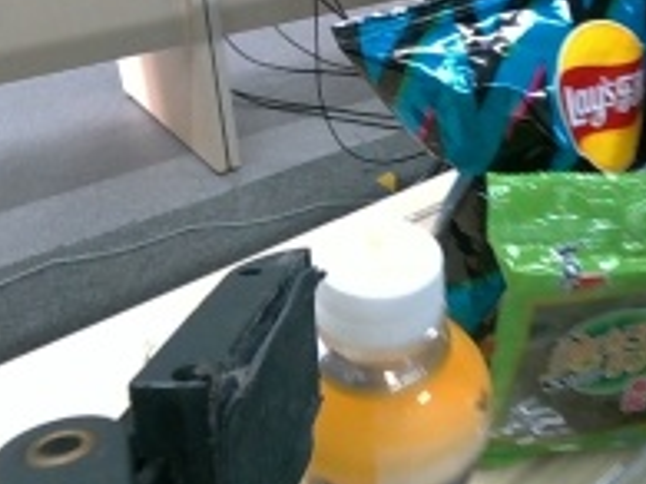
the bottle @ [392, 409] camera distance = 18.1 centimeters
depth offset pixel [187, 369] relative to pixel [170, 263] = -144.1 centimeters
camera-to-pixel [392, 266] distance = 17.3 centimeters
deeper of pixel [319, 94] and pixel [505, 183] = Pixel [319, 94]
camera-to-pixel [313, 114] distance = 199.1 centimeters
